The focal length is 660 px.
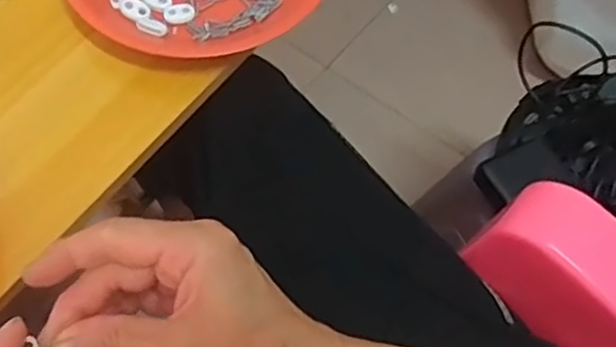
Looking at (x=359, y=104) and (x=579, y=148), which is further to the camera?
(x=359, y=104)

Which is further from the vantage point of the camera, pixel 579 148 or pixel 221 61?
pixel 579 148

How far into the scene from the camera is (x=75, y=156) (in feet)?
1.410

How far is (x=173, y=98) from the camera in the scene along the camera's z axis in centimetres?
44.5

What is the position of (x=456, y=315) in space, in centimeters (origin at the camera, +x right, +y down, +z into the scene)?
(9.0, 9.0, 44.5)

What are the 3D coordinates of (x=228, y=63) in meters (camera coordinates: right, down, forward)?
(-0.056, -0.075, 0.449)

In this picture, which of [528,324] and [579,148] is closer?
[528,324]

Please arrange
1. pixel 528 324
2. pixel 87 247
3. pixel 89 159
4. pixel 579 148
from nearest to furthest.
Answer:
pixel 87 247 → pixel 89 159 → pixel 528 324 → pixel 579 148

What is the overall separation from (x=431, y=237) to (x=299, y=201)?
0.093m

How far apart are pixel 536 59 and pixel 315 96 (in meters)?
0.329

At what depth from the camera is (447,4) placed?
3.685ft

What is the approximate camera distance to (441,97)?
3.544 feet

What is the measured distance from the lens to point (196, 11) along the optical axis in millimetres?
465

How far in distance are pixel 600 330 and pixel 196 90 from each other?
0.289 meters

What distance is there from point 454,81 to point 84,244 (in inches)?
34.49

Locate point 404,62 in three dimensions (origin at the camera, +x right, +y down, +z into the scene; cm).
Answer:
(15.0, -18.4, 113.9)

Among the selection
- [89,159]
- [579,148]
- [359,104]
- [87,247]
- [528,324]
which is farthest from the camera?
[359,104]

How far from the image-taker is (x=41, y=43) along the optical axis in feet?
1.471

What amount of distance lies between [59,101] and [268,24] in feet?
0.512

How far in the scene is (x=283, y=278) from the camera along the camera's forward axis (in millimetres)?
475

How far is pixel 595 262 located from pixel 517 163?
9.03 inches

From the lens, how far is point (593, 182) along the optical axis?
0.662 metres

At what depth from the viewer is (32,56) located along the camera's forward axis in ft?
1.460
